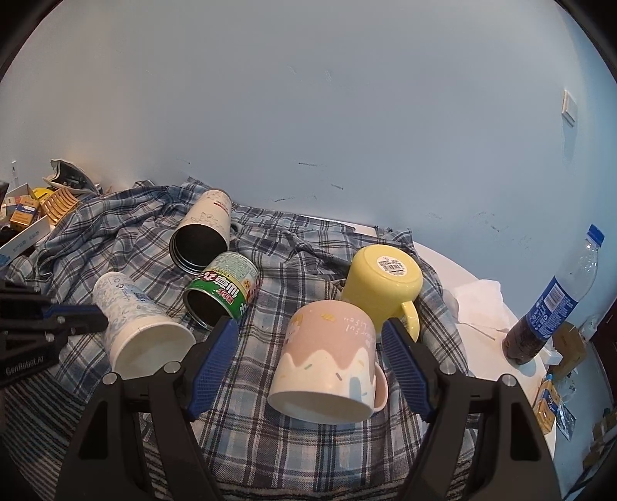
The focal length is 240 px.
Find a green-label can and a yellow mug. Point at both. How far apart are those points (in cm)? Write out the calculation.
Green-label can: pixel (226, 288), depth ≈ 22.3 cm
Yellow mug: pixel (384, 279), depth ≈ 22.2 cm
Gap in the image plane ≈ 15.6 cm
Depth gap = 22.3 − 22.2 = 0.1 cm
Total distance = √(gap in the image plane² + depth gap²) = √(15.6² + 0.1²) = 15.6 cm
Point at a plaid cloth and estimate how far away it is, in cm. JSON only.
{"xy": [260, 453], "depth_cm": 14.5}
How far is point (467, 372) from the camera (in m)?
0.187
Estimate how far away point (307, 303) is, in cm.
30.4
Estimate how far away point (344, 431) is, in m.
0.172
